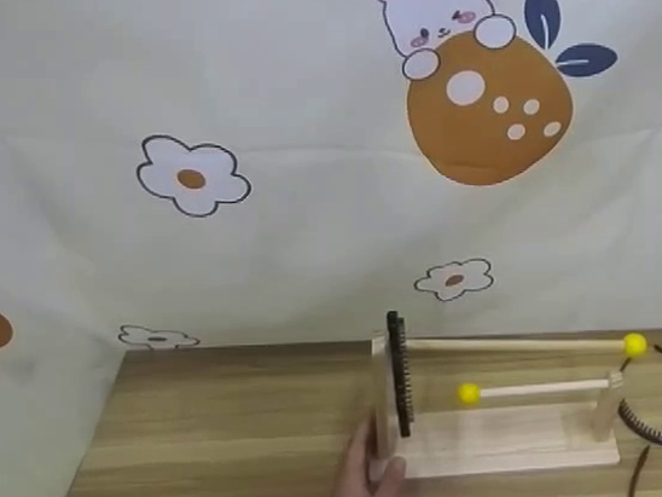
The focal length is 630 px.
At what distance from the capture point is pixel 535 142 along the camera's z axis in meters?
0.48

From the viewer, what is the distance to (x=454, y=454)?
68.1cm

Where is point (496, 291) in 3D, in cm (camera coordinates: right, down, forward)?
(18.8, 4.8, 70.7)

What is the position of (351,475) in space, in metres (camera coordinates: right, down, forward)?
(0.021, 0.226, 0.637)

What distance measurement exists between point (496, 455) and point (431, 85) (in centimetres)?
41.2

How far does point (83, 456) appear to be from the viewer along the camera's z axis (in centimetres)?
77.9

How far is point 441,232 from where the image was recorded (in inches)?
23.92

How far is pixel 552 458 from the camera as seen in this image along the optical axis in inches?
25.80

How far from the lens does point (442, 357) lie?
2.640 feet

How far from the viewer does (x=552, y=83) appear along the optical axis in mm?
444

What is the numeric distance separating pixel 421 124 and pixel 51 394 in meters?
0.50

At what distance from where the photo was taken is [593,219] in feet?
2.00

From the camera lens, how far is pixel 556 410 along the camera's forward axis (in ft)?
2.30

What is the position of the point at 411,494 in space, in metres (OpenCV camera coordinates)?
(0.086, 0.267, 0.679)
